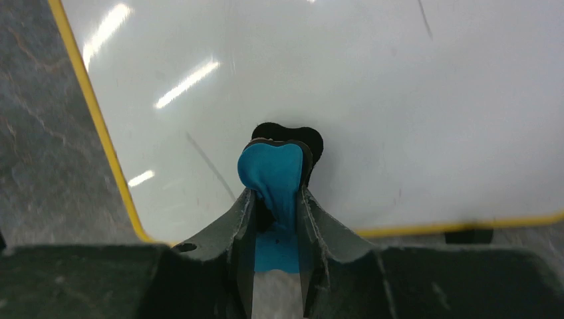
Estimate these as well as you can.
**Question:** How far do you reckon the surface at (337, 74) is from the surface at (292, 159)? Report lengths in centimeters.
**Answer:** 6.5 centimeters

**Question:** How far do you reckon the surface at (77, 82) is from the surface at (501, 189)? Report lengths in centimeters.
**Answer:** 37.9 centimeters

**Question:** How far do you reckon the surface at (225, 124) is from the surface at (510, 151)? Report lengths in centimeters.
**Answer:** 17.5 centimeters

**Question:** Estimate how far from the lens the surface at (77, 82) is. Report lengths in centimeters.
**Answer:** 29.3 centimeters

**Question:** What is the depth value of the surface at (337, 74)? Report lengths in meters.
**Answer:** 0.167 meters

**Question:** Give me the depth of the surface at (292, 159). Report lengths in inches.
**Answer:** 5.3 inches

